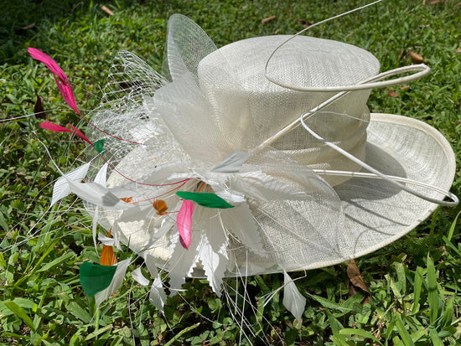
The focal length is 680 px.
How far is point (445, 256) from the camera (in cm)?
72.5
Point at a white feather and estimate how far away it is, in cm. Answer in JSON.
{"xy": [293, 297], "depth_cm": 62.2}
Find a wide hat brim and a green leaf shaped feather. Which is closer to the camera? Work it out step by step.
Wide hat brim: pixel (356, 196), depth ≈ 71.1 cm
Green leaf shaped feather: pixel (204, 199), depth ≈ 57.6 cm
Depths: 57.6 < 71.1
Answer: green leaf shaped feather
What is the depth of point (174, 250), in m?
0.620
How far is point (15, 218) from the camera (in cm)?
79.4
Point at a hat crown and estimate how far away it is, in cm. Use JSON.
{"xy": [284, 104], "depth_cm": 62.5}
